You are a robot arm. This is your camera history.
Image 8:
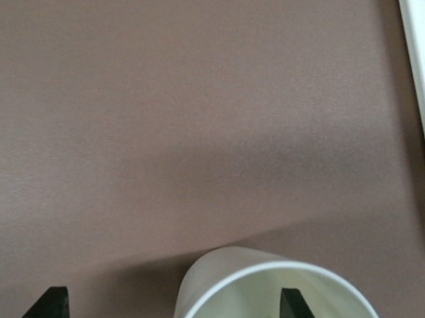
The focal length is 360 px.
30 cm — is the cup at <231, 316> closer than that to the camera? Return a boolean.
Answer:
true
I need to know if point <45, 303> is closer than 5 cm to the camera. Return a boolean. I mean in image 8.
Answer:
false
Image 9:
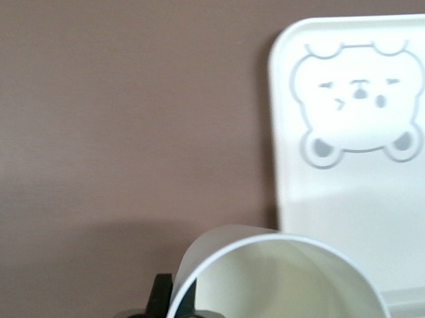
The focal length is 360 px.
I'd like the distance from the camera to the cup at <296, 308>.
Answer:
18.5 cm
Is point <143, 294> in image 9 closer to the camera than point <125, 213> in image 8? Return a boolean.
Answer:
false
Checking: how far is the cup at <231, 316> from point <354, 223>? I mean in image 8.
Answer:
8.8 cm
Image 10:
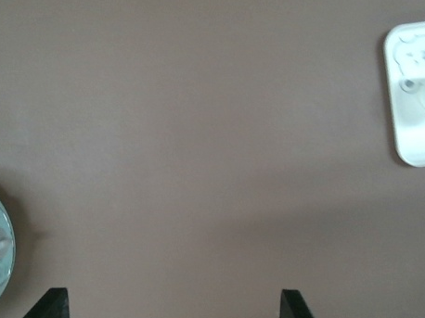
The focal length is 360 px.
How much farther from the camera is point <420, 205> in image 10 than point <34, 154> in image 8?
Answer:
40.7 cm
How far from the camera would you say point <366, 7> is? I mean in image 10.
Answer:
58.5 cm
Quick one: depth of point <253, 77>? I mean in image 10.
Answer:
57.0 cm
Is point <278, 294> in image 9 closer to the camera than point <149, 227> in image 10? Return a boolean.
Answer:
true
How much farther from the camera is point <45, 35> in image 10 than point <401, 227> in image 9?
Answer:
27.1 cm
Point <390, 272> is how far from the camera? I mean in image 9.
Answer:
27.1 cm
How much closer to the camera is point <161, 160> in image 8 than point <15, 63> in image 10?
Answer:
34.5 cm
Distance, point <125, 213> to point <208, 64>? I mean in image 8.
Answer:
9.3 cm
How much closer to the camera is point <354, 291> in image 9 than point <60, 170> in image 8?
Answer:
3.6 cm
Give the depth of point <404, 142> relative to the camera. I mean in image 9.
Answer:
27.3 cm
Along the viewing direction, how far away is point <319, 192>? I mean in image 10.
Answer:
57.7 cm
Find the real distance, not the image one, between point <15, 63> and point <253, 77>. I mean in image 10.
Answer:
36.7 cm
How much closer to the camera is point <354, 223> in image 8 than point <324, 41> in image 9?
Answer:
5.4 cm
